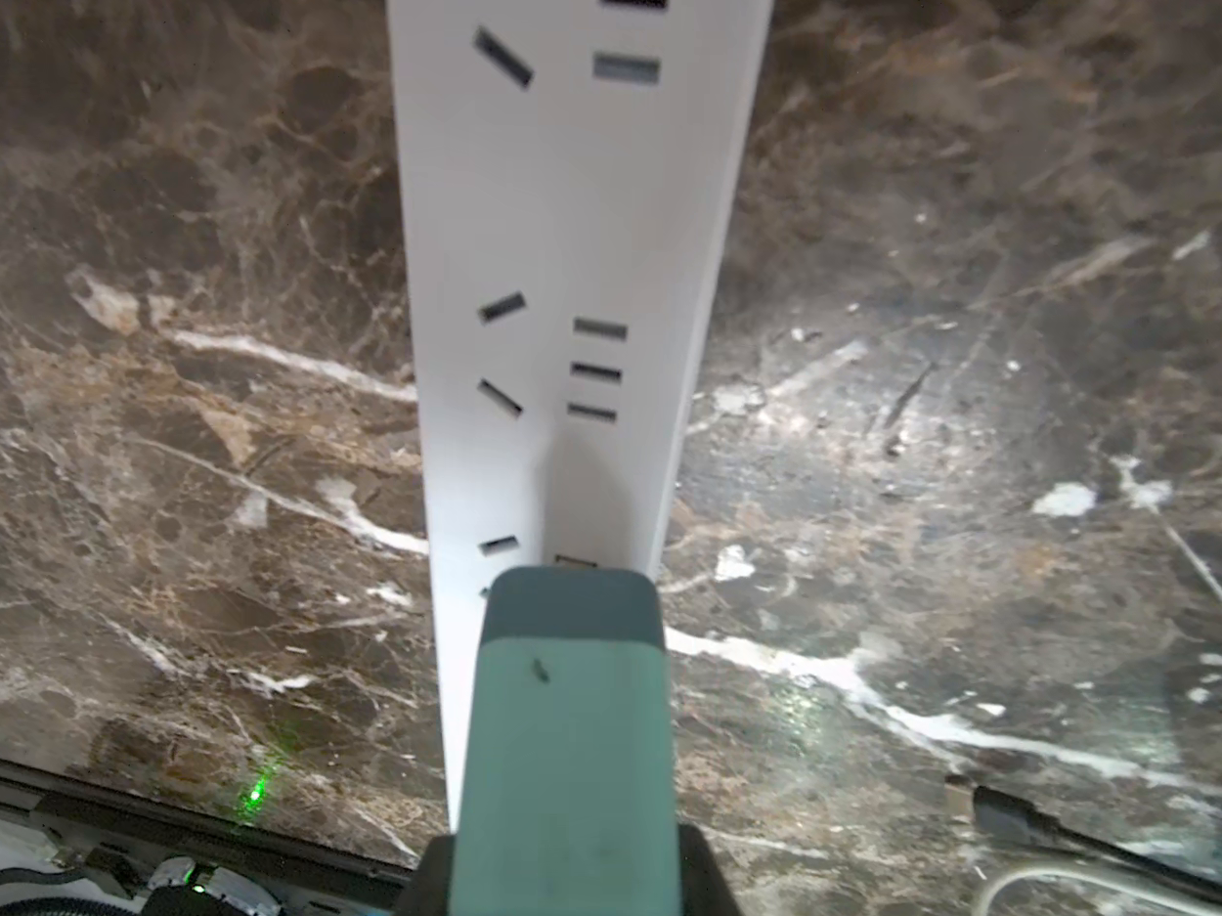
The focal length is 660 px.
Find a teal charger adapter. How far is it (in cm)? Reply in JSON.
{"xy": [565, 856], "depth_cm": 7.2}
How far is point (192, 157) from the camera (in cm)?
12.4
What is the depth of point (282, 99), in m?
0.114
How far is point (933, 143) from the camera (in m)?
0.097
